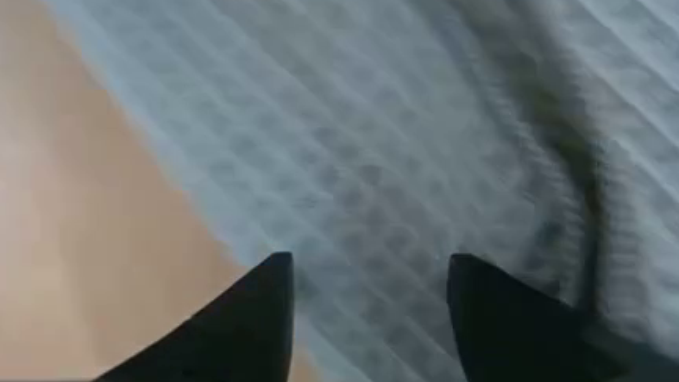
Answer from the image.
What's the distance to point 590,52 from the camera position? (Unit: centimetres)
Roughly 10.4 cm
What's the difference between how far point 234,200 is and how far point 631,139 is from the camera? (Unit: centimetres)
Roughly 2.4 cm
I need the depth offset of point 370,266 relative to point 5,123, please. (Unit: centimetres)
Roughly -3.7 cm
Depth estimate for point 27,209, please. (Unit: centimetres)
Roughly 15.0 cm
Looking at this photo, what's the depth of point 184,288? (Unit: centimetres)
Roughly 13.5 cm
